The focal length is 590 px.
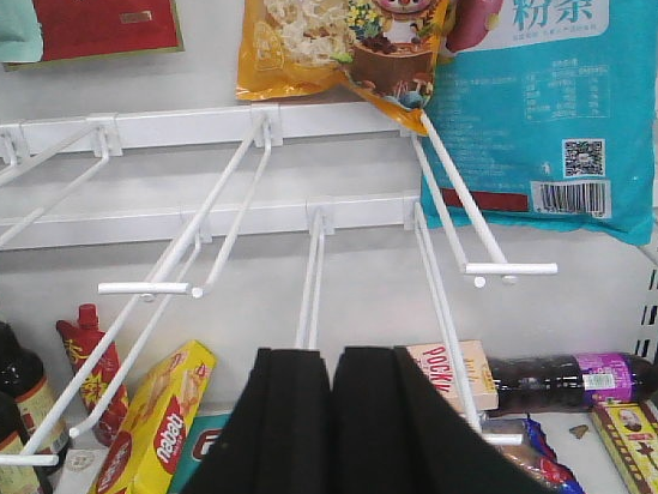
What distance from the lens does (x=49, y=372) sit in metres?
0.70

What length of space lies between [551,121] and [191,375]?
0.45 metres

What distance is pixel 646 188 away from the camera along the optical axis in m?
0.43

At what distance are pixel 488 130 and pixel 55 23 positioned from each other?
1.162 ft

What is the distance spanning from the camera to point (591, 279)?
2.159 ft

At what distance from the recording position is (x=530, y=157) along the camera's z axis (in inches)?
17.98

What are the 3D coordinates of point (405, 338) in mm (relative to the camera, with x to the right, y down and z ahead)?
(91, 108, 692)

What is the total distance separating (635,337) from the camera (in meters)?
0.70

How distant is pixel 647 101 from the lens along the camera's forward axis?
405mm

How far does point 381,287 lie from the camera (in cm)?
65.6

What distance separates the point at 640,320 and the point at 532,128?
36.3 cm

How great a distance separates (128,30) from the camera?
18.66 inches

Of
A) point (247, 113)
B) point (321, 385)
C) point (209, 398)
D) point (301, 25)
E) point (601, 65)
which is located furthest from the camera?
point (209, 398)

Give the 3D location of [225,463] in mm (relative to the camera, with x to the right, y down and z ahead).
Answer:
(-14, 30, 83)

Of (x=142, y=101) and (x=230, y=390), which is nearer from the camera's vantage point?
(x=142, y=101)

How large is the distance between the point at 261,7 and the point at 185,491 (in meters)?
0.46

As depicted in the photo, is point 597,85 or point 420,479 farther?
point 597,85

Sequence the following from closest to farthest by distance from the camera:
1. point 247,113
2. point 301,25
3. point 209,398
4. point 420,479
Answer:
point 420,479
point 301,25
point 247,113
point 209,398

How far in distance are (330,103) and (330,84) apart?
0.081 feet

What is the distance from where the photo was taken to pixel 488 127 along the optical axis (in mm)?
461

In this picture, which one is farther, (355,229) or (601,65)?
(355,229)

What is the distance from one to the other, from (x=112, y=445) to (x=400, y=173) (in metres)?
0.41

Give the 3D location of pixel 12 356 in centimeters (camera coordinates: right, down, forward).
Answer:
(-32.4, 11.3, 61.0)
